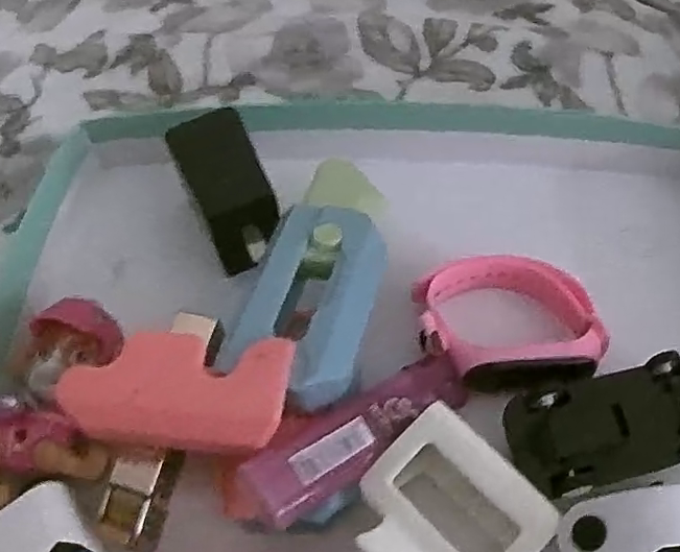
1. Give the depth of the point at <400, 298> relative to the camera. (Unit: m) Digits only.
0.233
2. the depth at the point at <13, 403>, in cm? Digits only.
18.6
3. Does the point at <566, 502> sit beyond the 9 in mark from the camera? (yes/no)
no
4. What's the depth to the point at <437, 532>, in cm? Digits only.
16.3
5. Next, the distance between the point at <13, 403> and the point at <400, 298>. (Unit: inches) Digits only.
5.5
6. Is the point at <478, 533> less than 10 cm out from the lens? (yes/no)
no
